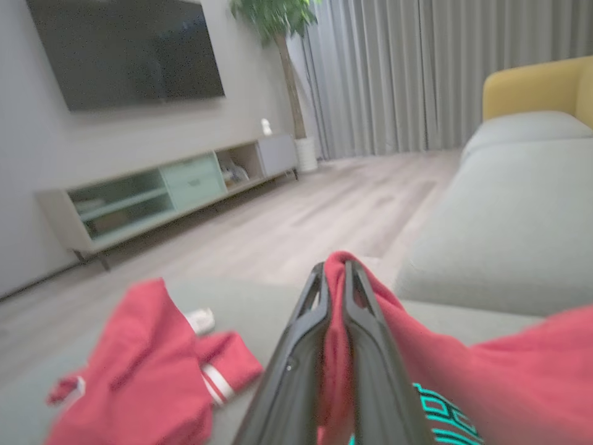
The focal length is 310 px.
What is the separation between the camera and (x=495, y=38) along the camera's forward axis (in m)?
2.650

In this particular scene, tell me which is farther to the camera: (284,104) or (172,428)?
(284,104)

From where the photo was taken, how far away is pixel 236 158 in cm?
288.1

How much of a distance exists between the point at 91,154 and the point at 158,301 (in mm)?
2127

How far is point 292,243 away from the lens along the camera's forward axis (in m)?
1.636

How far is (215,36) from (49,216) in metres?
1.937

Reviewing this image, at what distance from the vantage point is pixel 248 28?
10.135 ft

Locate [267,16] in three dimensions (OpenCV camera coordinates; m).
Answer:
(-0.258, -1.875, 2.958)

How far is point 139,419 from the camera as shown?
24.4cm

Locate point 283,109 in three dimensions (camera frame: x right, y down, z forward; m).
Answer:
(-0.127, -1.244, 3.505)

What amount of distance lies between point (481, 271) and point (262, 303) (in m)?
0.344

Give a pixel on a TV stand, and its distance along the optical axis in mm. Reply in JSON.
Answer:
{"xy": [173, 192], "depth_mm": 2136}

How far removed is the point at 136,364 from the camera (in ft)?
0.960

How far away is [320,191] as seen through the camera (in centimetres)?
257.3

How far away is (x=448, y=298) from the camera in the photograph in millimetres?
462

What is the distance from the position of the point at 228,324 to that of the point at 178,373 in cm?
12.4

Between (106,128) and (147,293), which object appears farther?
(106,128)

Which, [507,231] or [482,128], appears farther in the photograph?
[482,128]

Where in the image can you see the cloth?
[556,365]
